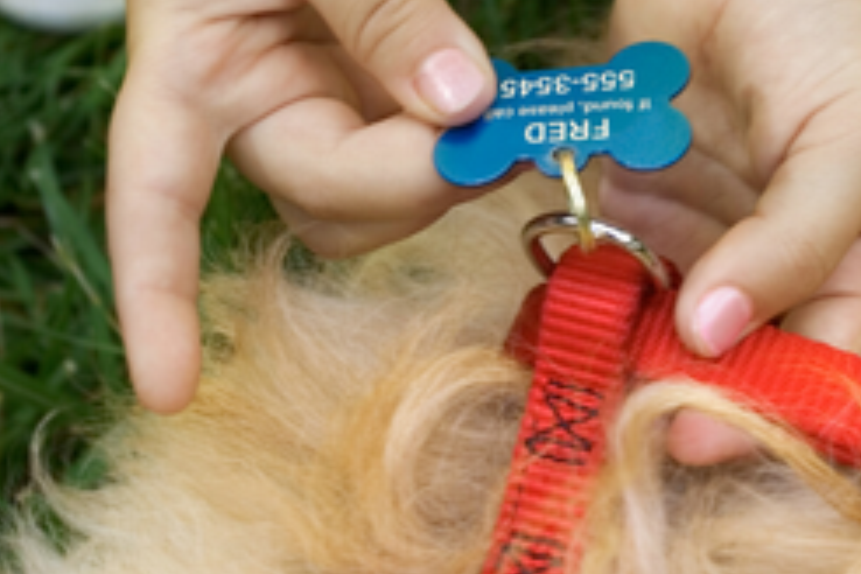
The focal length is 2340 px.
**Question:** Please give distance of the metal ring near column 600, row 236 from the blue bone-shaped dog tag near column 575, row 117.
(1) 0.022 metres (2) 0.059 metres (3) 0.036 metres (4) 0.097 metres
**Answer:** (1) 0.022 metres

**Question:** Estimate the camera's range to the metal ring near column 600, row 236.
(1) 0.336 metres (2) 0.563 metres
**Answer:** (1) 0.336 metres

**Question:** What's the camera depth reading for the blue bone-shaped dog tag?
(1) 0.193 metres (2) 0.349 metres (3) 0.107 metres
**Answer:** (2) 0.349 metres

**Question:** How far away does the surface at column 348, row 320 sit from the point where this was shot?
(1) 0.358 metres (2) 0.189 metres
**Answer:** (1) 0.358 metres

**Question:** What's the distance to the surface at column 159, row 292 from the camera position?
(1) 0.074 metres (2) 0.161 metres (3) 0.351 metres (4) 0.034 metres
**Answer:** (3) 0.351 metres

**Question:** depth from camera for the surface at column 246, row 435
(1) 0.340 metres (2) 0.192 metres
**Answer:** (1) 0.340 metres

